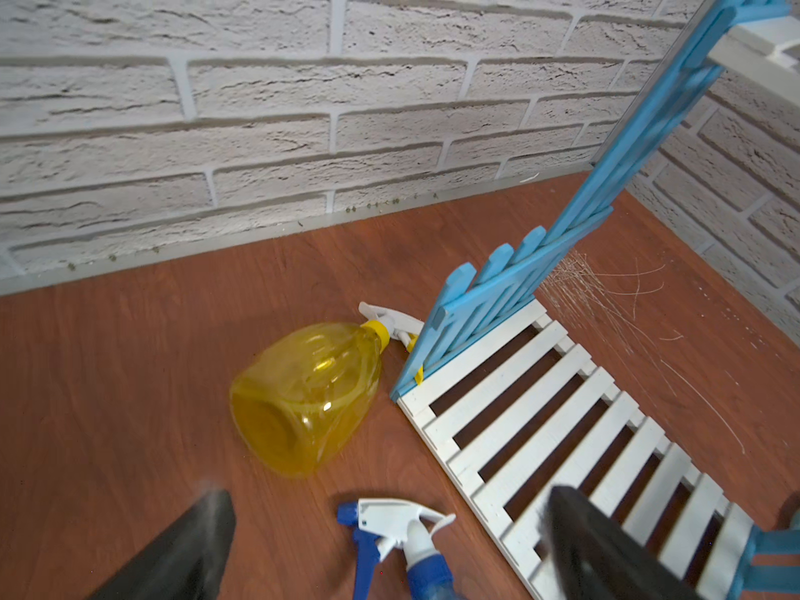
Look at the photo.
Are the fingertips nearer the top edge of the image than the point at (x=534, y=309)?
no
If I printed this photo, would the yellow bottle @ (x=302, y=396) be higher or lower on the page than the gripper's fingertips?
higher
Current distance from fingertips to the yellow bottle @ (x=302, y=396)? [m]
0.144
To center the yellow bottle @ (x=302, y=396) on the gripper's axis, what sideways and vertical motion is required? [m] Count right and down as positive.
(-0.061, 0.062)
